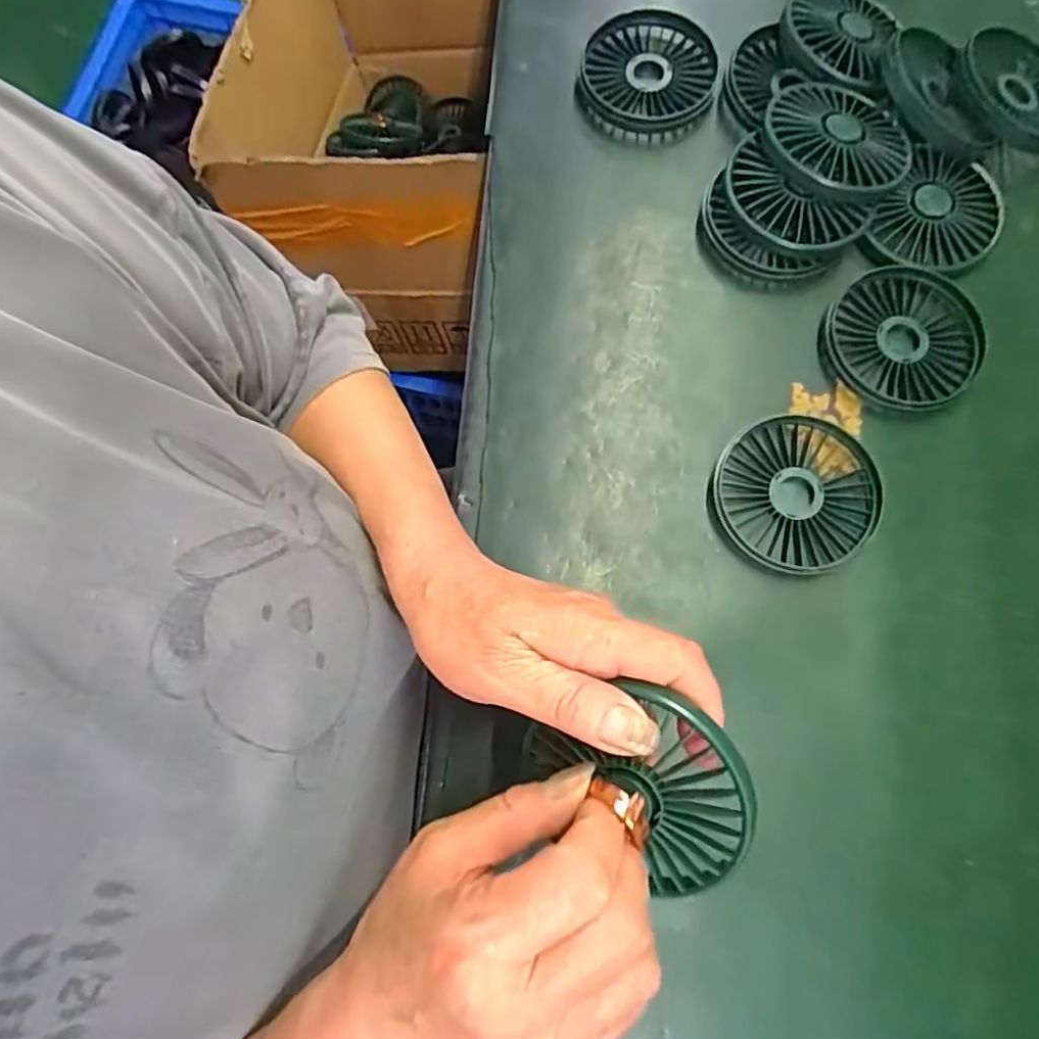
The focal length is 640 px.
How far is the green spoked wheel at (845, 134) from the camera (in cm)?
37.3
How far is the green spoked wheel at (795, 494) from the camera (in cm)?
35.0
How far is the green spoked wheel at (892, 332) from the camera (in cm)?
37.2
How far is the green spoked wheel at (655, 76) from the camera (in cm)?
41.4
